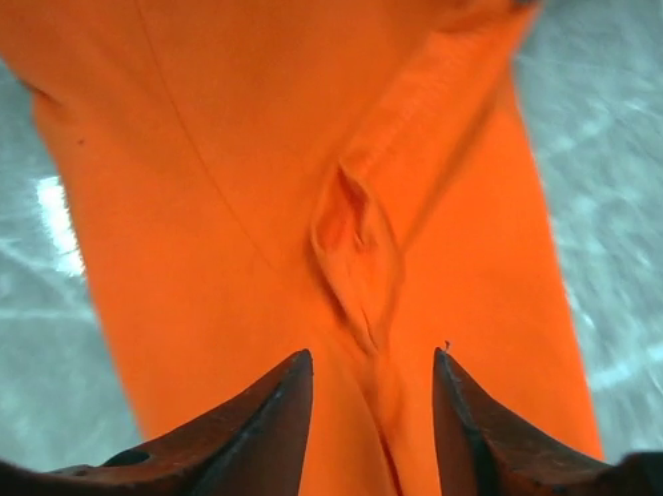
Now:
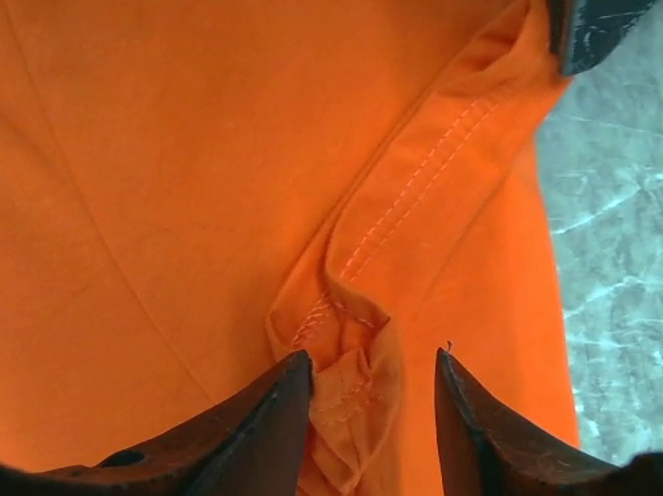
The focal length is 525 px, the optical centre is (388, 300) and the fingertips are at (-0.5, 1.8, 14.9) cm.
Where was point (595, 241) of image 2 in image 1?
[577, 162]
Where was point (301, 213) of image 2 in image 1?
[336, 134]
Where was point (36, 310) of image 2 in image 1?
[158, 212]
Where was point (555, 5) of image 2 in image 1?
out of view
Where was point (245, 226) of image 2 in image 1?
[294, 147]
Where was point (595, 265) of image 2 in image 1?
[579, 182]
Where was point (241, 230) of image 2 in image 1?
[292, 150]
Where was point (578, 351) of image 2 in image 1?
[570, 254]
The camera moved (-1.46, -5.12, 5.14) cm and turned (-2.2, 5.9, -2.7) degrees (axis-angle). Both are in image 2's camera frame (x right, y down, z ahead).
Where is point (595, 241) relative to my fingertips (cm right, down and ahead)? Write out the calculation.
In image 1: (577, 162)
Lens distortion: small
Without the rotation = (577, 162) rotated by (2.2, -5.9, 2.7) degrees = (526, 153)
Shift in y = 153 − 241 = -88 px
Pixels from centre = 153 − 300 = -147 px
Depth = (focal length × move down − pixels from centre × move ahead) / shift = (525 × (-5.12) − (-147) × 5.14) / (-88) = (-2688 − (-755.58)) / (-88) = -1932.42 / (-88) = 22.0 cm
Right of the camera = (x − centre x) × depth / focal length = (595 − 388) × 22.0 / 525 = 8.7 cm
Down from the camera = (y − centre y) × depth / focal length = (241 − 300) × 22.0 / 525 = -2.5 cm
From the fingertips = (right, down, depth) − fingertips = (8.7, -2.5, 22.0) − (-0.5, 1.8, 14.9) = (9.2, -4.3, 7.1) cm
Between the fingers? no
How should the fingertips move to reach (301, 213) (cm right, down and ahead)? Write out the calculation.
In image 1: (336, 134)
Lens distortion: small
Without the rotation = (336, 134) rotated by (2.2, -5.9, 2.7) degrees = (288, 105)
Shift in y = 105 − 213 = -108 px
Pixels from centre = 105 − 300 = -195 px
Depth = (focal length × move down − pixels from centre × move ahead) / shift = (525 × (-5.12) − (-195) × 5.14) / (-108) = (-2688 − (-1002.3)) / (-108) = -1685.7 / (-108) = 15.6 cm
Right of the camera = (x − centre x) × depth / focal length = (301 − 388) × 15.6 / 525 = -2.6 cm
Down from the camera = (y − centre y) × depth / focal length = (213 − 300) × 15.6 / 525 = -2.6 cm
From the fingertips = (right, down, depth) − fingertips = (-2.6, -2.6, 15.6) − (-0.5, 1.8, 14.9) = (-2.1, -4.4, 0.7) cm
Between the fingers? no
